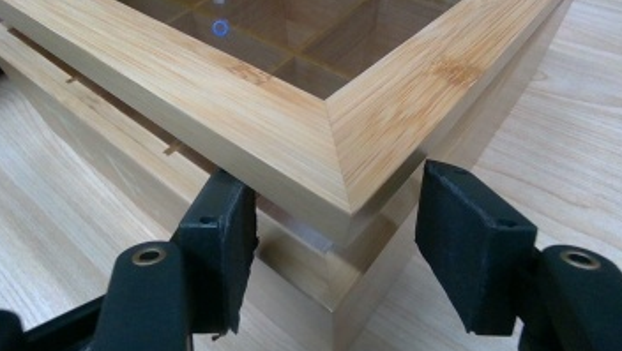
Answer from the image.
<question>Based on this photo, what's the distance between the lid at (280,112) and point (541,198)?</question>
<answer>17.6 centimeters.</answer>
<question>Estimate the real-world distance between point (149,203) and point (465,276).</question>
<answer>14.8 centimeters.</answer>
<question>Depth to the lid at (280,112), please.</question>
<answer>8.9 centimeters.</answer>
